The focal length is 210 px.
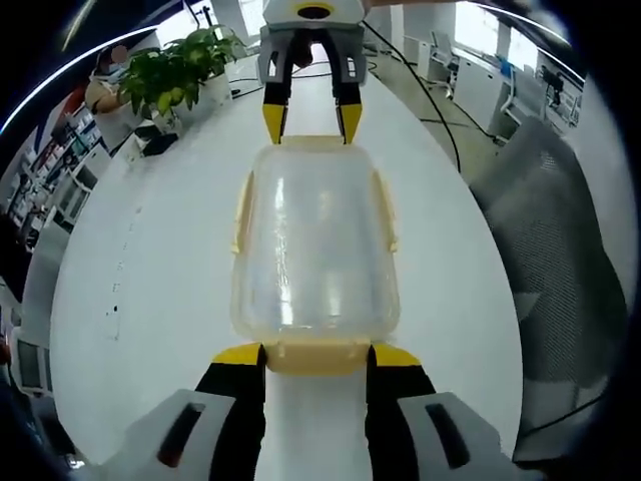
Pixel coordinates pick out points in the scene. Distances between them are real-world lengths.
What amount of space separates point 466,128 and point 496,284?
2.41m

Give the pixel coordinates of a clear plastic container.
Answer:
(315,241)

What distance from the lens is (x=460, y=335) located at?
0.559 feet

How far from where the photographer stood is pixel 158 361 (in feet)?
0.61

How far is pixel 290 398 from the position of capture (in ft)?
0.54

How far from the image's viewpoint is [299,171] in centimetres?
20.5

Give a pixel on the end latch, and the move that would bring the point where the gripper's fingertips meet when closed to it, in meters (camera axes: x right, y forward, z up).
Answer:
[315,359], offset (0.003, -0.018, -0.010)

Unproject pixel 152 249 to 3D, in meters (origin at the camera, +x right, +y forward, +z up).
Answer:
(-0.265, 0.270, 0.000)

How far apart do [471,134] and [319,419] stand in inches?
99.99

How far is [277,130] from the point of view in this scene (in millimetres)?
176

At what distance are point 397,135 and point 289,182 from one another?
250 millimetres

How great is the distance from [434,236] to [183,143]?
22.88 inches

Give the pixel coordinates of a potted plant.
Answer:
(175, 70)

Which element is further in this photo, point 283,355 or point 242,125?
point 242,125

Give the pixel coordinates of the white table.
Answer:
(120, 291)

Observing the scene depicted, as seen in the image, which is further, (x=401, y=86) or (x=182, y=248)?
(x=401, y=86)

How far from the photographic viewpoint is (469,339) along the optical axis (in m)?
0.17

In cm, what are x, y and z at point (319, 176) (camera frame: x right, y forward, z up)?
(0.4, 20.3, 7.2)

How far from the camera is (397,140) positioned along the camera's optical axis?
0.31m

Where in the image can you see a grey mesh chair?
[561,230]

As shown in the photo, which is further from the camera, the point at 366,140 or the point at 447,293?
the point at 366,140

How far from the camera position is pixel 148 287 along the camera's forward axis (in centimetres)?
23.9
